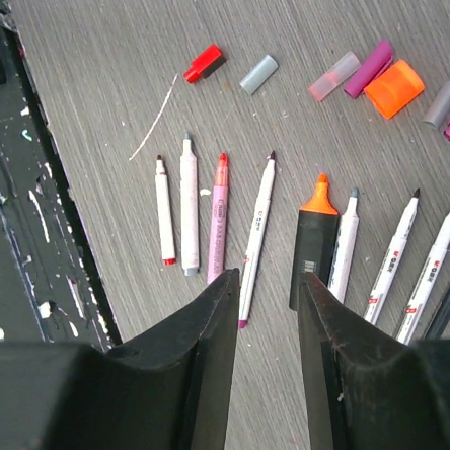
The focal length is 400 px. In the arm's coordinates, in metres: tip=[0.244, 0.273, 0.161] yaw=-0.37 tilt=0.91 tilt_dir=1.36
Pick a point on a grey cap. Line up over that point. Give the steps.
Grey cap: pixel (448, 94)
Where the gripper would land: (308, 259)
Gap right in the image: about 0.093 m
Gap up in the image: about 0.110 m
Image right, in the arm's axes = (cos(yaw), sin(yaw)) = (cos(-0.37), sin(-0.37)) = (0.932, -0.362)
Image up, in the arm's axes = (-sin(yaw), cos(yaw)) = (0.362, 0.932)
Move = gap right * image right + gap up * image up = 0.093 * (0.932, -0.362) + 0.110 * (0.362, 0.932) = (0.126, 0.069) m
New position = tip + move = (0.244, 0.273) + (0.126, 0.069) = (0.370, 0.342) m
Length of the move = sqrt(0.126^2 + 0.069^2) = 0.144 m
Already lined up (within 0.02 m)? 0.144 >= 0.02, so no
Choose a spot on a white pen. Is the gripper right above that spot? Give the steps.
White pen: pixel (433, 265)
Where the gripper would land: (308, 259)
Gap right in the image: about 0.085 m
Gap up in the image: about -0.003 m
Image right, in the arm's axes = (cos(yaw), sin(yaw)) = (cos(-0.37), sin(-0.37)) = (0.932, -0.362)
Image up, in the arm's axes = (-sin(yaw), cos(yaw)) = (0.362, 0.932)
Move = gap right * image right + gap up * image up = 0.085 * (0.932, -0.362) + (-0.003) * (0.362, 0.932) = (0.078, -0.034) m
New position = tip + move = (0.244, 0.273) + (0.078, -0.034) = (0.322, 0.239) m
Length of the move = sqrt(0.078^2 + (-0.034)^2) = 0.085 m
Lined up (within 0.02 m)? 0.085 >= 0.02, so no
